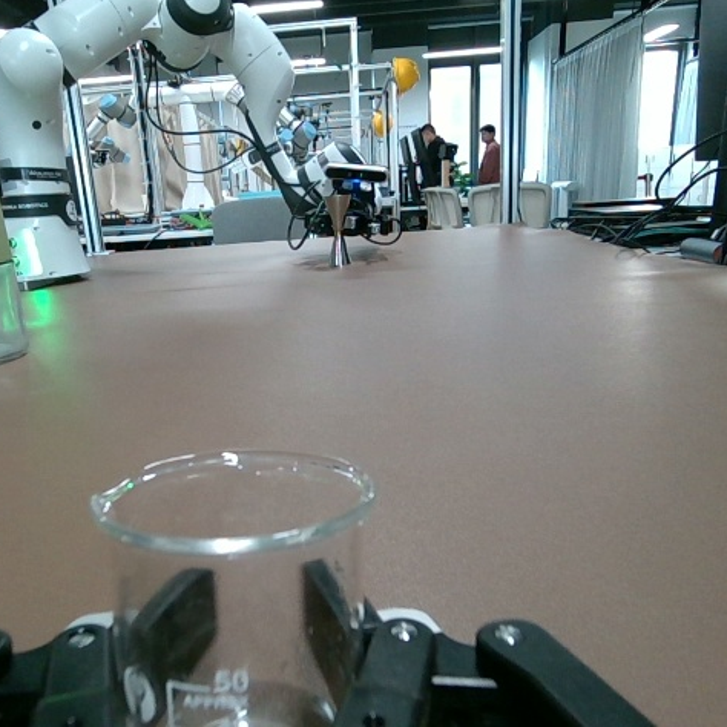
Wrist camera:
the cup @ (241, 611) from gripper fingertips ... 6.3 cm.
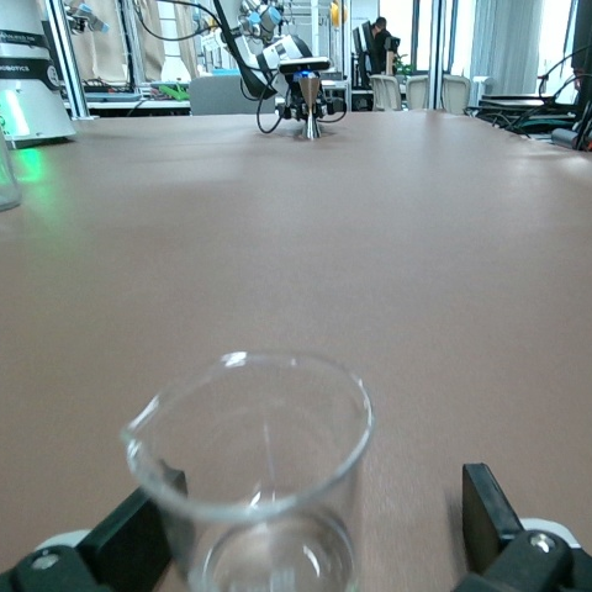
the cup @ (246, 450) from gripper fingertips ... 3.0 cm.
